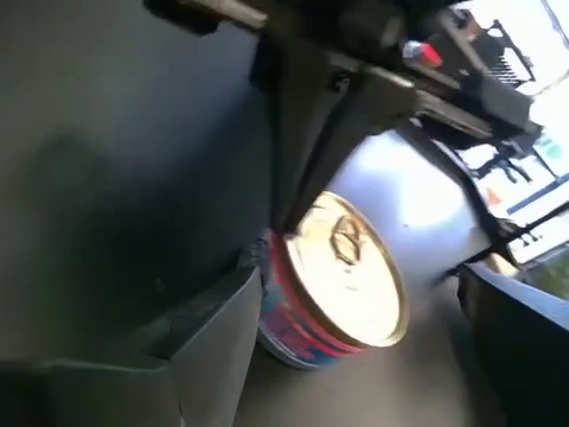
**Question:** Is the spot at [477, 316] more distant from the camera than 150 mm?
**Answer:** no

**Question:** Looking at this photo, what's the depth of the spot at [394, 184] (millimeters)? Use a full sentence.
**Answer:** The spot at [394, 184] sits 427 mm from the camera.

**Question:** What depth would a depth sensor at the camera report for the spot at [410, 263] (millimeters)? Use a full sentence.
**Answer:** The depth of the spot at [410, 263] is 340 mm.

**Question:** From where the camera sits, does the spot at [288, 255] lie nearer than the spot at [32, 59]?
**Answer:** yes

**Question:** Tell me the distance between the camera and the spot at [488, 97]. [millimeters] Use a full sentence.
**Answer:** The estimated depth of the spot at [488, 97] from the camera is 160 mm.

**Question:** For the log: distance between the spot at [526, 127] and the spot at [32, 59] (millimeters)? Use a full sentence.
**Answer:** distance from the spot at [526, 127] to the spot at [32, 59] is roughly 228 mm

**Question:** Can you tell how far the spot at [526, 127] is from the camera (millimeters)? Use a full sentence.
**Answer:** The estimated depth of the spot at [526, 127] from the camera is 161 mm.

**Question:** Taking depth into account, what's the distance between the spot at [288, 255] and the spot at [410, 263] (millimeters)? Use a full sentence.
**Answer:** In the real scene, the spot at [288, 255] and the spot at [410, 263] are separated by 213 mm, point to point.

